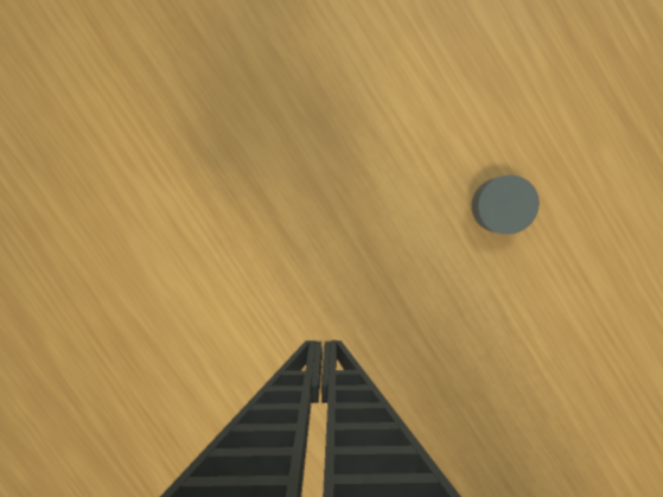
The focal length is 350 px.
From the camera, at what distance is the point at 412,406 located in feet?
0.804

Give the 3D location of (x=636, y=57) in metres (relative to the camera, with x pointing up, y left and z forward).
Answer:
(0.114, -0.182, 0.203)

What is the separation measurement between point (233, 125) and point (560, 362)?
0.269 meters

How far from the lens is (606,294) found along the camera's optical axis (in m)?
0.221

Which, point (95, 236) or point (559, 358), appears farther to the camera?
point (95, 236)

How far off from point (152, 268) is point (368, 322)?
0.512 feet

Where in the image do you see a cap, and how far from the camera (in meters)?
(505, 204), 0.206 meters

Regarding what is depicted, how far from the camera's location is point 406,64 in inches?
8.60

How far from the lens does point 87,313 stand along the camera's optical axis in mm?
264

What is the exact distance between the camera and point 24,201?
25.9 cm

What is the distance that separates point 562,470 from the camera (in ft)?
0.781

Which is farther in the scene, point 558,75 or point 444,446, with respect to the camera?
point 444,446

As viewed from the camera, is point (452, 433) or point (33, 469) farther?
point (33, 469)

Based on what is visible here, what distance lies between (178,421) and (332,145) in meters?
0.230

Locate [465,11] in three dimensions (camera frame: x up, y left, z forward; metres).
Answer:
(0.144, -0.082, 0.211)

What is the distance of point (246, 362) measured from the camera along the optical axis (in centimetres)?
25.5

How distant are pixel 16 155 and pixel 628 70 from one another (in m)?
0.402

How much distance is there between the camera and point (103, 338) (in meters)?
0.265
